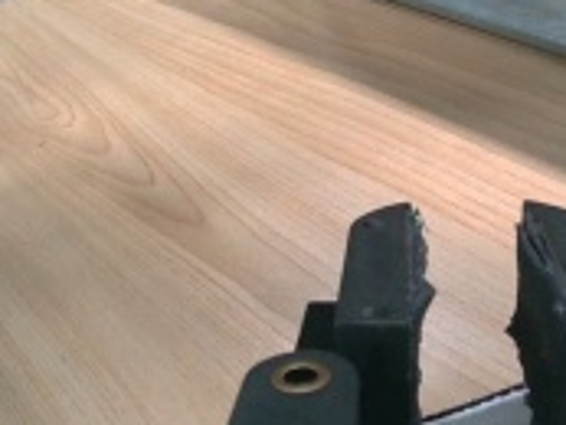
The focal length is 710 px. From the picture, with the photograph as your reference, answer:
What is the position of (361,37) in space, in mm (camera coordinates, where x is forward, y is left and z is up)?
(353, -40, 87)

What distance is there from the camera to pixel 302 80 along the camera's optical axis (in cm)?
34.1

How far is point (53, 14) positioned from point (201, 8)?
103mm

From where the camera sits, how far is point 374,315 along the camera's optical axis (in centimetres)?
7.7

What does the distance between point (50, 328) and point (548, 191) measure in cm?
18.7

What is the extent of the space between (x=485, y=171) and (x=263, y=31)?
168mm

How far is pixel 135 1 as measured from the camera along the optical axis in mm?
448

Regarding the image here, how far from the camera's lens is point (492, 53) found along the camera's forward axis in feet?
1.03

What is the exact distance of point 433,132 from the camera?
0.945ft

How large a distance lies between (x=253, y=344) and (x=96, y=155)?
0.15m

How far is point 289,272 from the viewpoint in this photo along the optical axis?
25.8cm

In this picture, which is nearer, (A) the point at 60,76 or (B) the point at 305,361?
(B) the point at 305,361

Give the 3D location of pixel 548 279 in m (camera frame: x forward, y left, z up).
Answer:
(0.081, -0.032, -0.008)

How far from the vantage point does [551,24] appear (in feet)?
1.02

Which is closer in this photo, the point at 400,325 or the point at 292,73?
the point at 400,325

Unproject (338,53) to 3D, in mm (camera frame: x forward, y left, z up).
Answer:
(349, -28, 78)

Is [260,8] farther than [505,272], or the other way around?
[260,8]

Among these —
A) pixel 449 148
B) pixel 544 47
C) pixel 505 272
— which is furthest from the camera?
pixel 544 47

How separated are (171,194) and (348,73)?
0.10 metres

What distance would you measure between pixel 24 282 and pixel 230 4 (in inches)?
7.85

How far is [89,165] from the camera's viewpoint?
341 millimetres

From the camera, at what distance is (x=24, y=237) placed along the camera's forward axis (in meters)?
0.32

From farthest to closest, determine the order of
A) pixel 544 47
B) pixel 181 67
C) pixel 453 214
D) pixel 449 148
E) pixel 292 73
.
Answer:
pixel 181 67, pixel 292 73, pixel 544 47, pixel 449 148, pixel 453 214
